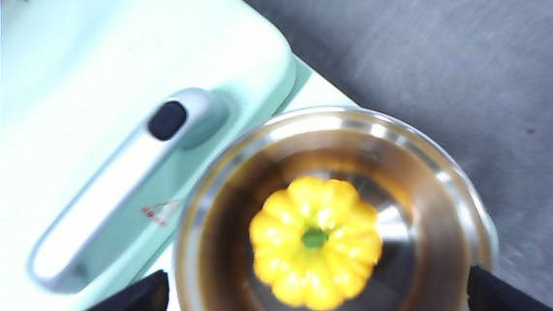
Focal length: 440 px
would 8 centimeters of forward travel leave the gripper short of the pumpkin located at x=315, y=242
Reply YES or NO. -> YES
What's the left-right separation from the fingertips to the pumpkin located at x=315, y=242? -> 0.2 centimeters left
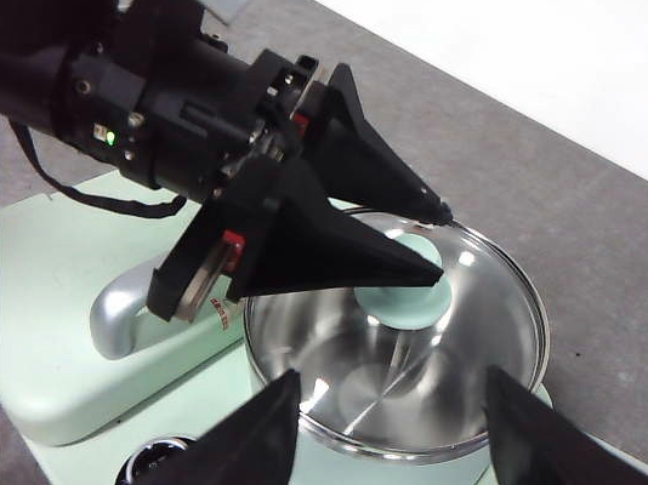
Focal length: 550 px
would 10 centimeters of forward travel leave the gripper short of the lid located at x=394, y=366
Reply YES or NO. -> YES
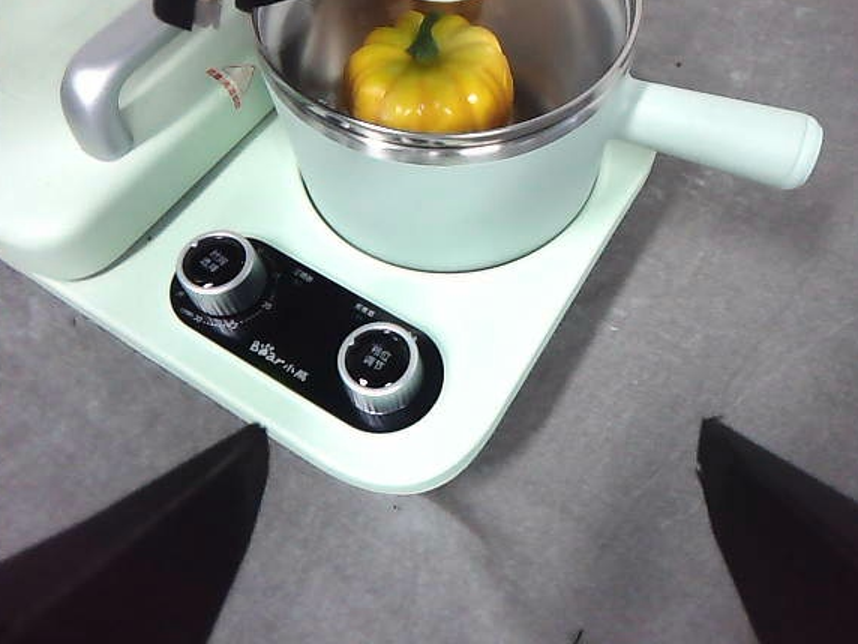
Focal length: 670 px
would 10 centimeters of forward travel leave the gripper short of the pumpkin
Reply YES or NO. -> YES
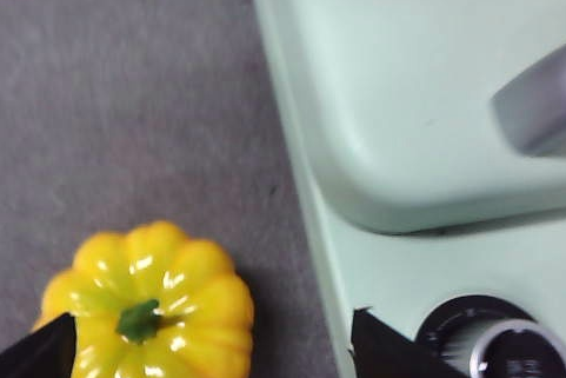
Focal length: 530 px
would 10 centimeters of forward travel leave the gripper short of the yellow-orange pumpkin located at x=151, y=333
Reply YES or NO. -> NO
